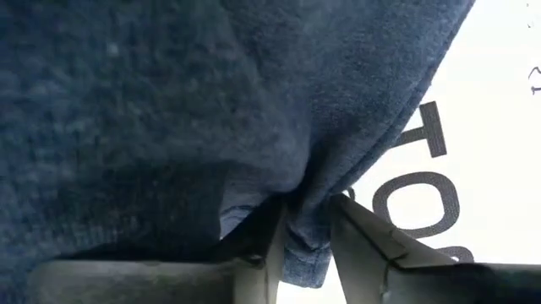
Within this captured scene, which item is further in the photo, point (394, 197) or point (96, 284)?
point (394, 197)

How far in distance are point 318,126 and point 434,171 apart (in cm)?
4.8

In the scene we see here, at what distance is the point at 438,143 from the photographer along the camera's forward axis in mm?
101

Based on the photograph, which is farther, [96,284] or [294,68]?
[294,68]

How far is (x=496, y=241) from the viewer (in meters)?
0.102

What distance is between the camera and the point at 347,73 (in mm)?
93

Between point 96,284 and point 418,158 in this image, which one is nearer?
point 96,284

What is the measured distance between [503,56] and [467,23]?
16 millimetres

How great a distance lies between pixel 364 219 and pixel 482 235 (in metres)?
0.059

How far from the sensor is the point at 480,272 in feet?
0.113

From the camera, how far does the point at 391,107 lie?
96 mm

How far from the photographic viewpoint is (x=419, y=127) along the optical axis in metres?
0.101

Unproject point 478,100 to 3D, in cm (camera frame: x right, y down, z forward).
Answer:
(7.2, -1.9, 9.4)

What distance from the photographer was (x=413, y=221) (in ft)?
0.358

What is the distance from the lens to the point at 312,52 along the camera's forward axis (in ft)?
0.285

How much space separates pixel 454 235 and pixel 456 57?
0.066m

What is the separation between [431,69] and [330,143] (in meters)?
0.042

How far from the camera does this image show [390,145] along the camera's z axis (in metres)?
0.101

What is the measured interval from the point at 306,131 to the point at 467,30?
2.46 inches

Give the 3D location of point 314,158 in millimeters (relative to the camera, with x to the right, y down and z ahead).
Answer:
(15, 1, 103)

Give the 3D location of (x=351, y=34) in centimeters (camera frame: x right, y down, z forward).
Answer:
(2.5, -3.9, 8.8)
